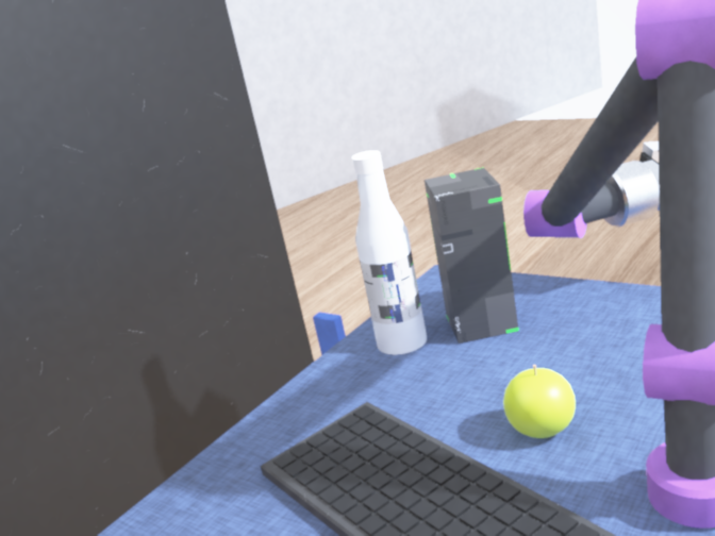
Query: How far away does the spot at [470, 210] sit from the point where this was shot? Reply in plain English.
Result: The depth of the spot at [470, 210] is 82.4 cm.
Query: Is it the case that the spot at [83, 384] lies farther from the camera than the bottle at [386, 263]? Return a boolean.
Result: true
Query: Find the distance between the box at [472, 254] and the camera. Reply in plain English.
Result: Relative to the camera, the box at [472, 254] sits at a depth of 84.3 cm.
Query: Is the spot at [684, 341] set back farther from the camera than the spot at [452, 366]? Return a boolean.
Result: false
Query: How far is the spot at [453, 435] from me, looking through this camera? Reply in plain English.
Result: The depth of the spot at [453, 435] is 72.5 cm.
Query: How far is the spot at [185, 275] beyond the spot at [644, 176] as seen from the camera? Reply in plain English.
Result: Subtracting the depth of the spot at [644, 176] from that of the spot at [185, 275] gives 27.2 cm.
